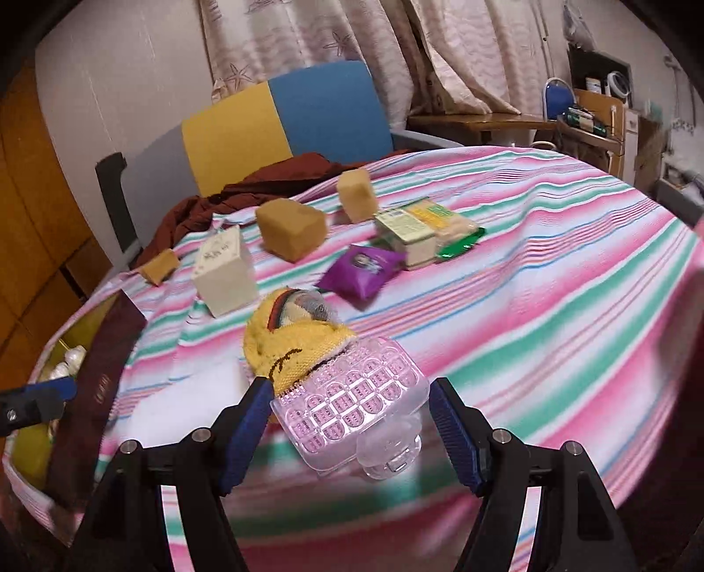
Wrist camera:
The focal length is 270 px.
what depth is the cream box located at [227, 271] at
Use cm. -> approx. 22.1 cm
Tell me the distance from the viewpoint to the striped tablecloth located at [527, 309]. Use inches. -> approx. 6.2 in
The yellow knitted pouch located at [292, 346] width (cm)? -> approx. 5.2 cm
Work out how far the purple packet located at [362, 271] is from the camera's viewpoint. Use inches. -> approx. 7.9 in
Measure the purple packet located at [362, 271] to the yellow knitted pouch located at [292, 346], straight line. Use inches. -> approx. 3.7 in
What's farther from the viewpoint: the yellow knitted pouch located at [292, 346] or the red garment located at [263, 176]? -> the red garment
